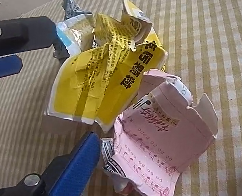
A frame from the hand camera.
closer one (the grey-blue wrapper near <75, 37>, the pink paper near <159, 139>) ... The pink paper
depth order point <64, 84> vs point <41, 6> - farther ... Point <41, 6>
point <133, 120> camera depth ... 11.3 centimeters
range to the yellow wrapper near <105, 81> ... 13.1 centimeters
